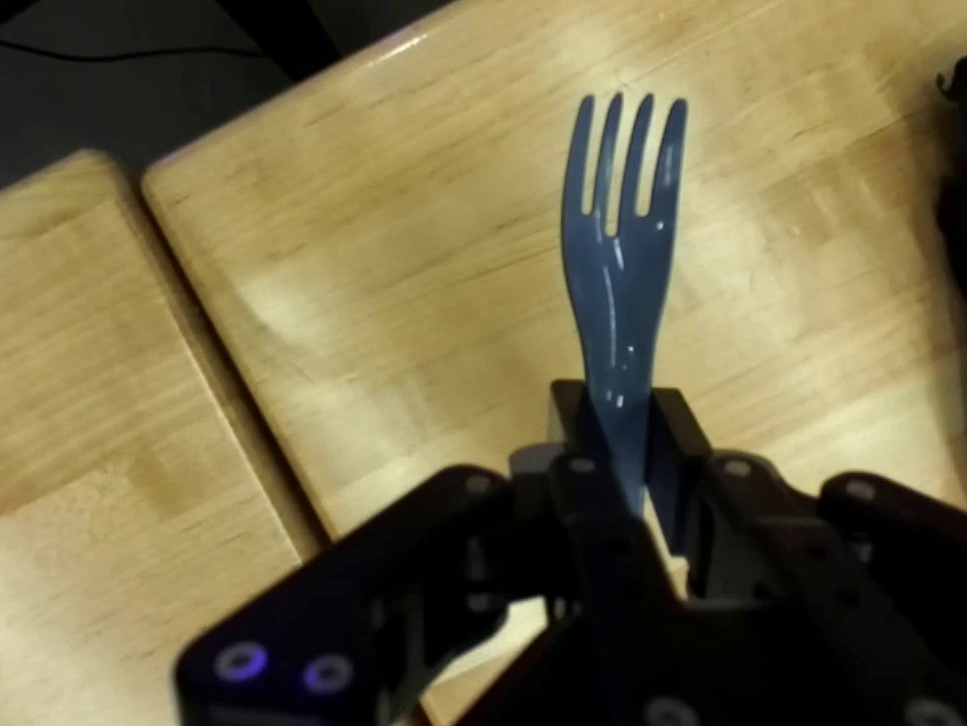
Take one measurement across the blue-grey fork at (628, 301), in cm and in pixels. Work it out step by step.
Real span ≈ 2.1 cm
Endpoints: (569, 296), (663, 305)
Span in the image = √((663 − 569)² + (305 − 296)²) = 94 px
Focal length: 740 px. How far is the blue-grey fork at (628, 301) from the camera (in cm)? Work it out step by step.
Depth = focal length × real span ÷ span in the image = 740 × 2.1 ÷ 94 = 16.5 cm
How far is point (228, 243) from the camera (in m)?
0.248
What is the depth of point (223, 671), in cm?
8.1
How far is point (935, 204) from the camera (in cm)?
24.7
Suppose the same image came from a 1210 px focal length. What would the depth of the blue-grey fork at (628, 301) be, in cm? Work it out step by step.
Depth = focal length × real span ÷ span in the image = 1210 × 2.1 ÷ 94 = 27.0 cm
